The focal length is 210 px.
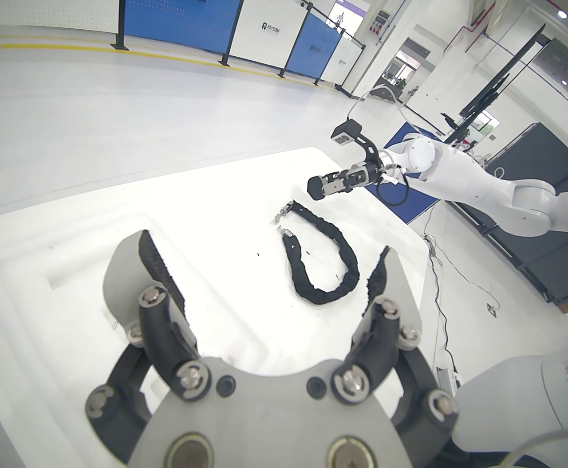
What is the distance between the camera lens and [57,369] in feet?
0.53

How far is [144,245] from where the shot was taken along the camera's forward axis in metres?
0.10

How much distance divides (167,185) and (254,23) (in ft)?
12.48

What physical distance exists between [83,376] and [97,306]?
6.7 cm

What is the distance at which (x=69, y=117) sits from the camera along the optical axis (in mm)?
1150

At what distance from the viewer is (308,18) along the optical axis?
3349 mm

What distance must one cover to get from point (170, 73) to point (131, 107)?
92.7 centimetres

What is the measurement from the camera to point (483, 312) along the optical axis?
1.88m

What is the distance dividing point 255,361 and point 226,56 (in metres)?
3.85

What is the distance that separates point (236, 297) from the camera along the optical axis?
1.077 feet

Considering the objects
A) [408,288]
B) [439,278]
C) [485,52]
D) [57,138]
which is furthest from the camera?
[485,52]

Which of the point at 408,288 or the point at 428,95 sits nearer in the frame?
the point at 408,288

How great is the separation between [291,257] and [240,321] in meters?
0.17

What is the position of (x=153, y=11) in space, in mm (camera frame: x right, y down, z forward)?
(-1211, -2320, 1957)

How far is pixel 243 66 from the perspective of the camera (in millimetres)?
3291

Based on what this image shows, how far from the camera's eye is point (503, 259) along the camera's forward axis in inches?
120.89

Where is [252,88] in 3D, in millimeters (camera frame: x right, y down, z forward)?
(-254, -2007, 2802)

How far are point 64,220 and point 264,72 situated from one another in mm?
4415

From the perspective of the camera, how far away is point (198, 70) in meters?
2.40

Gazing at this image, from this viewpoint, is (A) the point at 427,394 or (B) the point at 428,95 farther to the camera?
(B) the point at 428,95

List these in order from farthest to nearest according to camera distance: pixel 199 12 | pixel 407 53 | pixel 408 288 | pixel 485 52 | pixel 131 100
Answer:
pixel 407 53 > pixel 485 52 > pixel 199 12 > pixel 131 100 > pixel 408 288

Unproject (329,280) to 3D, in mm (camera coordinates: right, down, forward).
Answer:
(119, 89, 439)

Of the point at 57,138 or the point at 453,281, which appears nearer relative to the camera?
the point at 57,138
